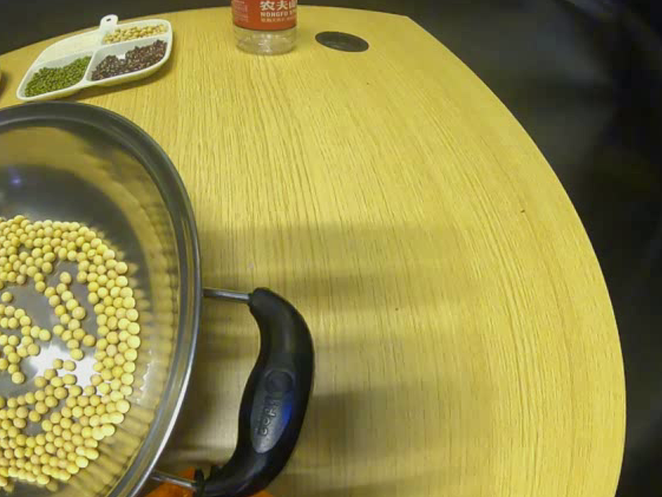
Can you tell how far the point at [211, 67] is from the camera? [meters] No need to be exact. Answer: 0.31 m.
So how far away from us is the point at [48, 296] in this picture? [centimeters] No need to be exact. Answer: 16 cm.
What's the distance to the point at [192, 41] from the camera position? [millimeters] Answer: 337 mm.
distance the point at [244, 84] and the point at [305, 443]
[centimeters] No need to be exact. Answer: 31 cm.
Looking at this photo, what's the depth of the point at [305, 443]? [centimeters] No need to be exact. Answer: 16 cm.
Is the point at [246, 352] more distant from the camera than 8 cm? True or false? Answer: True.
